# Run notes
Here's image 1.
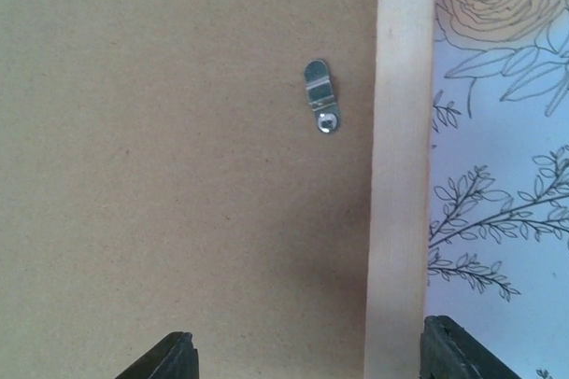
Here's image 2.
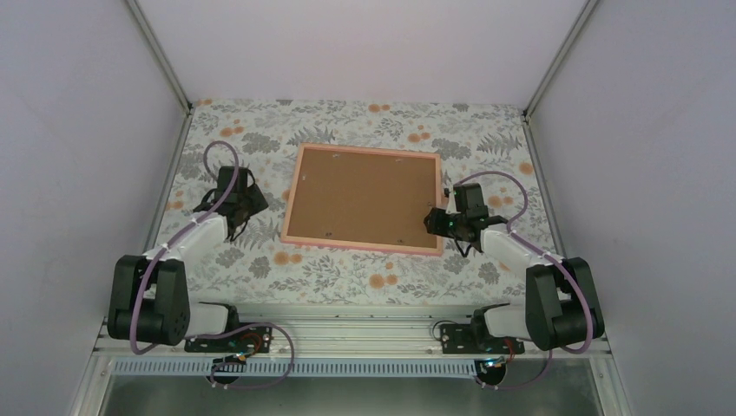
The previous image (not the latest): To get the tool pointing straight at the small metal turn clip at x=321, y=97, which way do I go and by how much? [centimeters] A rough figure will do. 1cm right and 5cm up.
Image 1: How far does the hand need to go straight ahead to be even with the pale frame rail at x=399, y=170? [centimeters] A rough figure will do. Close to 3cm.
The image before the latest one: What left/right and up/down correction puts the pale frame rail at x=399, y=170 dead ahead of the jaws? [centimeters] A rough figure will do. 3cm right and 4cm up should do it.
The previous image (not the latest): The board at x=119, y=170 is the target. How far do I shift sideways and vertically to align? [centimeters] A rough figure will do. Jog 7cm left and 2cm up.
